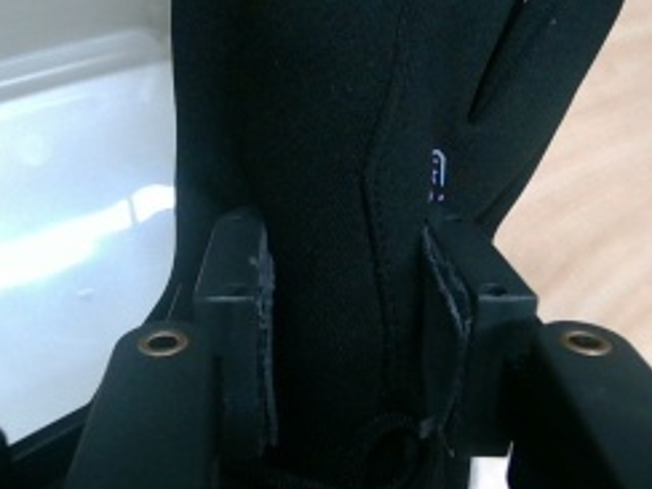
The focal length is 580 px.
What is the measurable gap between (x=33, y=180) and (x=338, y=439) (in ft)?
0.723

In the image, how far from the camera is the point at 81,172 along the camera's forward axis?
264mm

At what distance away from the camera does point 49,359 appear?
23.5 centimetres

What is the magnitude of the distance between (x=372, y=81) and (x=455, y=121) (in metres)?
0.020

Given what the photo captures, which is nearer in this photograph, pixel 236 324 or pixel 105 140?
pixel 236 324

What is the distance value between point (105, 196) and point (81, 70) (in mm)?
68

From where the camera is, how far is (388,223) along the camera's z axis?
93 mm

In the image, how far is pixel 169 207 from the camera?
0.269m

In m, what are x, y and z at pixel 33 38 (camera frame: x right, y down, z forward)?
(-0.139, -0.098, 0.272)

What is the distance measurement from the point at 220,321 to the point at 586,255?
0.281 m

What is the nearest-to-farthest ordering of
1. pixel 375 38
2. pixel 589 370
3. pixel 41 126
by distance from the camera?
pixel 589 370
pixel 375 38
pixel 41 126

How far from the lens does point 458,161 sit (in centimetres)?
10.7

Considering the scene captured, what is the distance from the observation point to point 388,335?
9.3 centimetres

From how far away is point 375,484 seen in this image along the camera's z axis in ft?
0.308

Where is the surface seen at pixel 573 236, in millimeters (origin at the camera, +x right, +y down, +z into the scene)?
(132, -4, 316)

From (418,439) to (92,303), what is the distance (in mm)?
191

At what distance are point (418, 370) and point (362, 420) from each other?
12 millimetres

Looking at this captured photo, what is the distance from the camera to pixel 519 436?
0.077m

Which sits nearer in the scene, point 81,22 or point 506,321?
point 506,321

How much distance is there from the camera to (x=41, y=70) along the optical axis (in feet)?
0.905

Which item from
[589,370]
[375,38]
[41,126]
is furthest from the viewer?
[41,126]

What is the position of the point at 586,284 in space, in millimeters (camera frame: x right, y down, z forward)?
(136, 21, 308)

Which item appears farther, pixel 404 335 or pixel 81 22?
pixel 81 22
